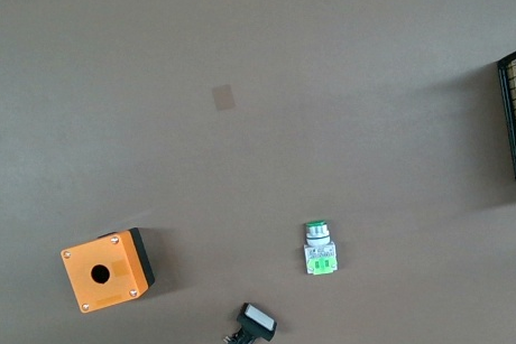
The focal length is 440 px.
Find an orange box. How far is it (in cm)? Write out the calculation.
Pixel: (108, 268)
Edges: (98, 238), (120, 302)
Apparent span = √((120 − 98)² + (302 − 238)²) = 68 px
Physical span ≈ 7.7 cm
Depth = focal length × physical span / apparent span = 440 × 7.7 / 68 = 49.8 cm
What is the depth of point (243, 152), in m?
0.544
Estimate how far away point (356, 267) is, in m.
0.560
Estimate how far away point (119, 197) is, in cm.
54.7
